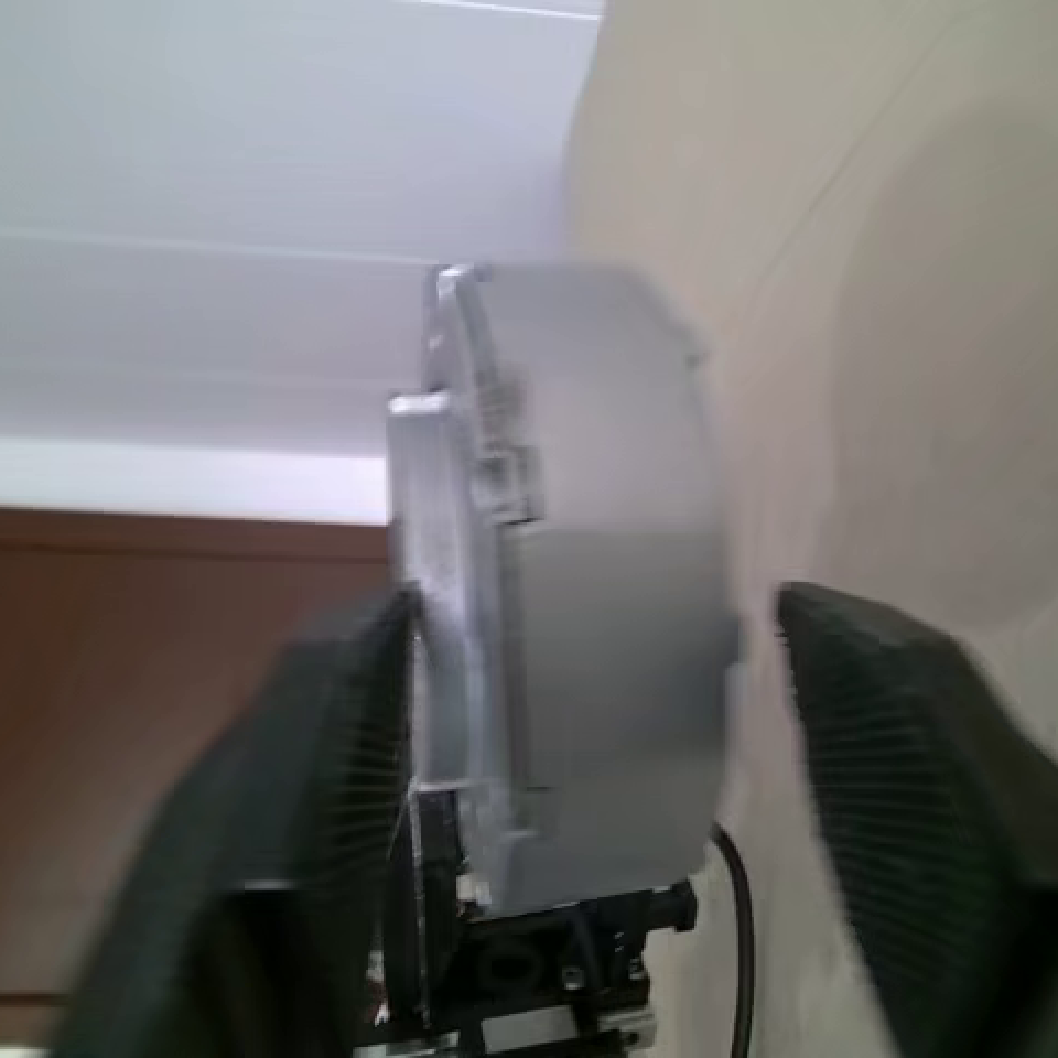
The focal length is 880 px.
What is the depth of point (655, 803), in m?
0.100
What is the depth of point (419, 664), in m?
0.113
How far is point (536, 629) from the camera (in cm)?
9.1
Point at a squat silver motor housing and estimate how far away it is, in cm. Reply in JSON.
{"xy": [554, 463], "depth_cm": 9.3}
